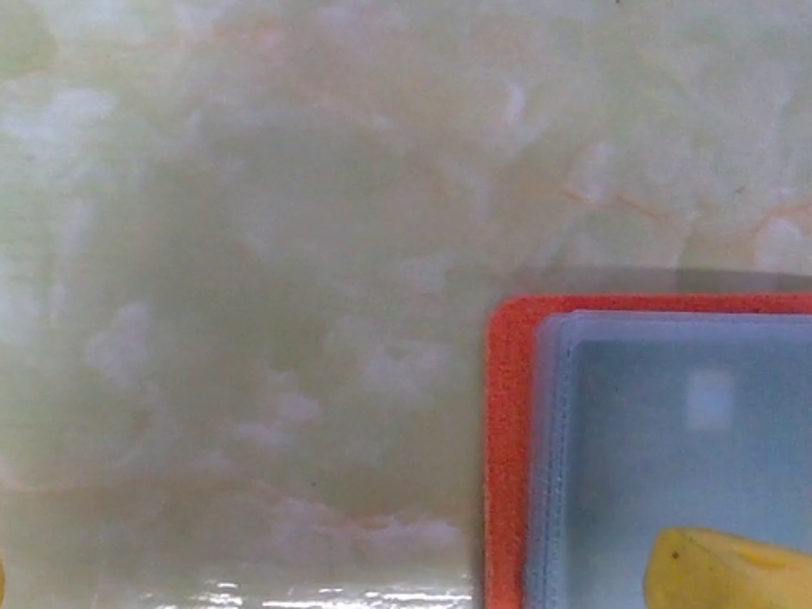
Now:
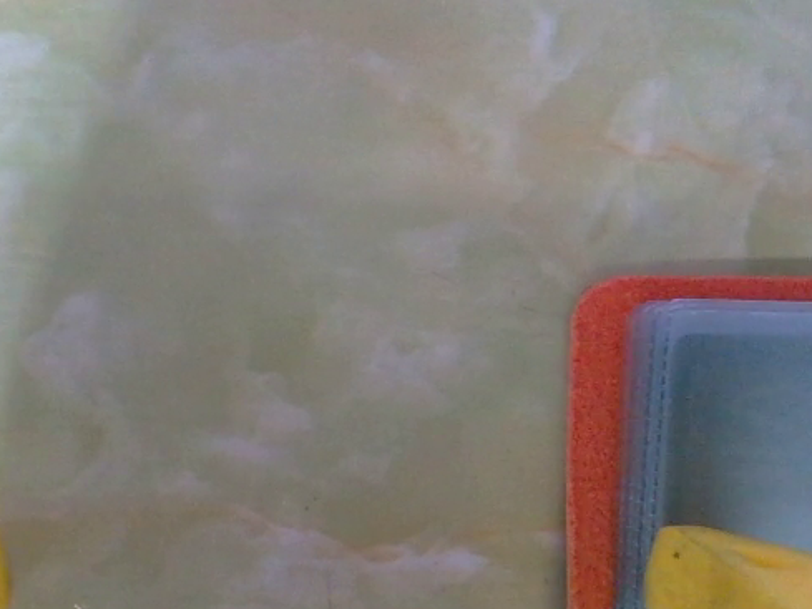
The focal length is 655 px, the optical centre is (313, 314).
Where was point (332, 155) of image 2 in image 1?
[344, 196]
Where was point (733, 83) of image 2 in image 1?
[667, 148]
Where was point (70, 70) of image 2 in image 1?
[134, 121]
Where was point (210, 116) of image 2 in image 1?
[245, 162]
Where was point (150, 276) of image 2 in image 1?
[193, 289]
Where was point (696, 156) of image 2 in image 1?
[637, 206]
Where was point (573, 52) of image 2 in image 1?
[540, 119]
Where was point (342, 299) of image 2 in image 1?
[348, 313]
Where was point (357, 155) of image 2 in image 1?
[364, 197]
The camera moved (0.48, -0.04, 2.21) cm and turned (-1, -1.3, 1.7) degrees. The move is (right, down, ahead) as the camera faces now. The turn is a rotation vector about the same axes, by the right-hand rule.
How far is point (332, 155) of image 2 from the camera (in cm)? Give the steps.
In image 1: (344, 196)
Lens distortion: small
Corrected for the turn = (344, 196) rotated by (1, 1.3, -1.7) degrees = (355, 183)
Disparity in y = 183 - 155 = 28 px
Pixels from centre = 183 - 314 = -131 px
Depth = (focal length × move down - pixels from centre × move ahead) / disparity = (655 × (-0.04) - (-131) × 2.21) / 28 = (-26.2 - (-289.51)) / 28 = 263.31 / 28 = 9.4 cm
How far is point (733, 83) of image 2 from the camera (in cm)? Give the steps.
In image 1: (667, 148)
Lens distortion: small
Corrected for the turn = (667, 148) rotated by (1, 1.3, -1.7) degrees = (683, 123)
Disparity in x = 683 - 733 = -50 px
Pixels from centre = 683 - 313 = 370 px
Depth = (focal length × move right - pixels from centre × move ahead) / disparity = (655 × 0.48 - 370 × 2.21) / (-50) = (314.4 - 817.7) / (-50) = -503.3 / (-50) = 10.1 cm
